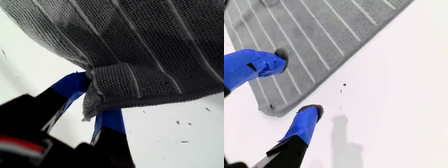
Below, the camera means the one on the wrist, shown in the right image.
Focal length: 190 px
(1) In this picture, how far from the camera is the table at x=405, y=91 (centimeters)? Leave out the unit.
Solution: 18
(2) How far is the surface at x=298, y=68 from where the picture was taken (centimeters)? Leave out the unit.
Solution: 24
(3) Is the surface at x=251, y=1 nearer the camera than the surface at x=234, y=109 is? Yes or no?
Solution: No.
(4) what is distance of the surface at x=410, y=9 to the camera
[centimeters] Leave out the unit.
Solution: 20
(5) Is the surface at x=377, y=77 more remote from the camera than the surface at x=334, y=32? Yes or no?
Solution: No.
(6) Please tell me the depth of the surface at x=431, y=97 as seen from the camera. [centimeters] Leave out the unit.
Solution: 17
